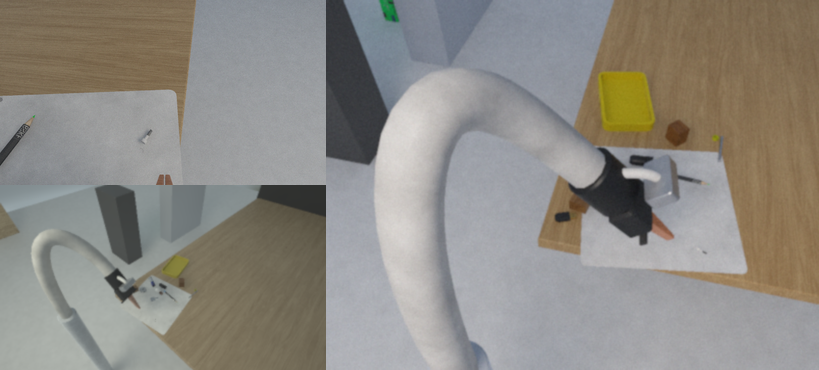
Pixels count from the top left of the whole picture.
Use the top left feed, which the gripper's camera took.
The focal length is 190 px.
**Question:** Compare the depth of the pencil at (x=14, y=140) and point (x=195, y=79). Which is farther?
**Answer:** point (x=195, y=79)

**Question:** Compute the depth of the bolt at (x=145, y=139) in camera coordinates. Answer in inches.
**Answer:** about 8.8 in

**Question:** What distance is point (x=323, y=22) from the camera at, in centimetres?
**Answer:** about 199.2 cm

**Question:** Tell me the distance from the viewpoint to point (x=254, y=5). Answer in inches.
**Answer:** about 90.0 in

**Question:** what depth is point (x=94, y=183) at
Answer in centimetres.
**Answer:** about 20.3 cm

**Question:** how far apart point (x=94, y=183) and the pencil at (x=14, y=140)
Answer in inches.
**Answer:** about 4.7 in

